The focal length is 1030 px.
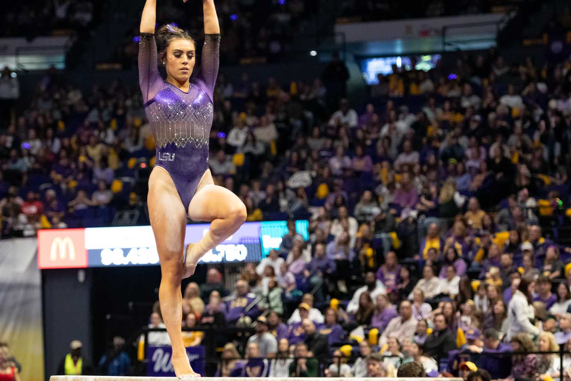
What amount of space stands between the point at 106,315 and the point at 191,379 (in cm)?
1066

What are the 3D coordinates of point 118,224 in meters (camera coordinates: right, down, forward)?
(-2.62, 0.53, 16.06)

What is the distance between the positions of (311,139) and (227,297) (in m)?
4.39

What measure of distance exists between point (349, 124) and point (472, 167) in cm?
347

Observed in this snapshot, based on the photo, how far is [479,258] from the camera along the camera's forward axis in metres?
12.8

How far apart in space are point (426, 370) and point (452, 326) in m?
1.29

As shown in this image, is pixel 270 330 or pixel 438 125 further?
pixel 438 125

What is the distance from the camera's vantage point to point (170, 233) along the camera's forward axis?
5123mm

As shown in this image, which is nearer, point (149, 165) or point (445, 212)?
point (445, 212)

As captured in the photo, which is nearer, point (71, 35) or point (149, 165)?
point (149, 165)

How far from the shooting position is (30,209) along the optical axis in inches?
685

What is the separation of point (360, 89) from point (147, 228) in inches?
283

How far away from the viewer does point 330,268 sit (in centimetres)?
1423

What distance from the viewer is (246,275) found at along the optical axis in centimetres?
1435

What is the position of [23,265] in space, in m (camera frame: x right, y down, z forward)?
(-4.02, 1.15, 15.65)

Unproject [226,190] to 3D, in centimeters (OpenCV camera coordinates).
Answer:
(-30, 0, 519)

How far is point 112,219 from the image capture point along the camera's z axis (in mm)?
16501

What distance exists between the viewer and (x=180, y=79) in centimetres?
539

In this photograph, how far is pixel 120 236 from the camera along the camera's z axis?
48.6 feet

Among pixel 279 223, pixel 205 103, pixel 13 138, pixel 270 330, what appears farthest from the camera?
pixel 13 138

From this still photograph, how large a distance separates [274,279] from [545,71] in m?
6.15

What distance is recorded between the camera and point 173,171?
526cm

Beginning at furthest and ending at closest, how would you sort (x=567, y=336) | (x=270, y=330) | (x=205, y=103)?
1. (x=270, y=330)
2. (x=567, y=336)
3. (x=205, y=103)
